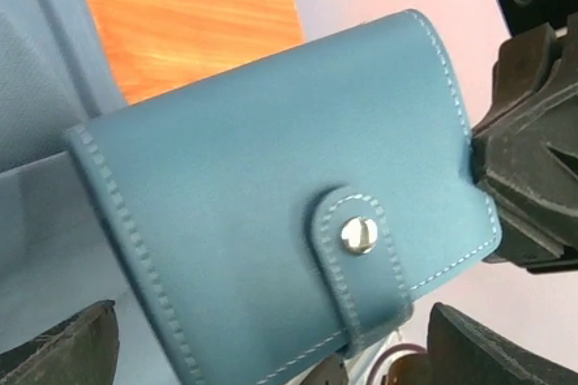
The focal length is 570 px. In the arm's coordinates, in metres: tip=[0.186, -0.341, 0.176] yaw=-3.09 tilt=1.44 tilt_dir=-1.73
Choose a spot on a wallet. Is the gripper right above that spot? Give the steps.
Wallet: at (291, 204)
Spot straight below the gripper: (271, 314)
Offset right in the picture ≈ -0.016 m, after correcting for the viewing angle (in raw pixels, the point is right of the landing spot)
Offset up in the picture ≈ 0.020 m
Picture right, in the arm's axes = (cos(yaw), sin(yaw)) = (cos(-3.09), sin(-3.09)) = (-0.999, -0.052)
Picture up, in the arm's axes = (-sin(yaw), cos(yaw)) = (0.052, -0.999)
Move = offset right × picture right + offset up × picture up = -0.016 × (-0.999, -0.052) + 0.020 × (0.052, -0.999) = (0.017, -0.019) m
Goal = tip + move = (0.186, -0.341) + (0.017, -0.019) = (0.203, -0.360) m
Distance to move = √(0.017² + (-0.019)²) = 0.025 m
Lined up (within 0.02 m)? 0.025 ≥ 0.02, so no
